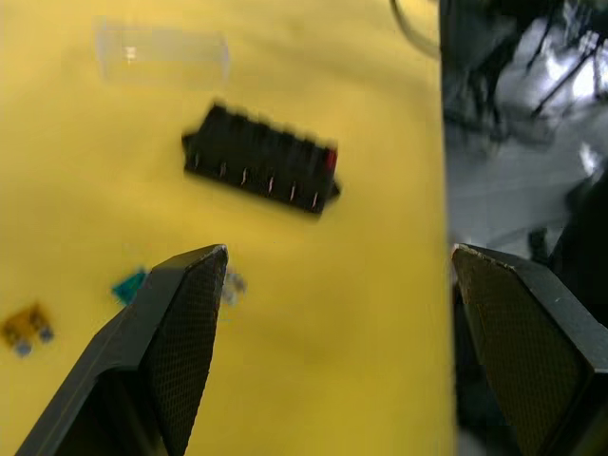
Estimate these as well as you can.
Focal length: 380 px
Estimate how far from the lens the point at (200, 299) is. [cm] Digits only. 8
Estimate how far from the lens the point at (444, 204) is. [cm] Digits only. 29
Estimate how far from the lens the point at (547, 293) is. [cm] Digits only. 7
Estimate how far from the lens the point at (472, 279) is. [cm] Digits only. 9
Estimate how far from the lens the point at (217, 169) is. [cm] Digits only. 23
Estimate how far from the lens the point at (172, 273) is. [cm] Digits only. 7
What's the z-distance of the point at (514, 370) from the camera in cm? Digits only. 7
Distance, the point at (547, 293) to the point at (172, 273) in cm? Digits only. 7
